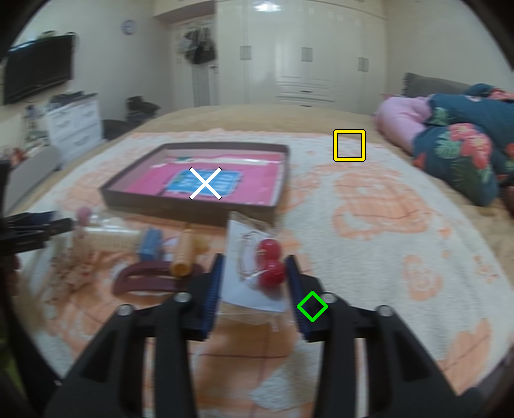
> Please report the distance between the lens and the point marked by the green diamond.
2.8 in
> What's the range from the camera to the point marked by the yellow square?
21.7 in
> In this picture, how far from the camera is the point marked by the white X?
13.0 in
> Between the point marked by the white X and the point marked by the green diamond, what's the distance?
11.6 in
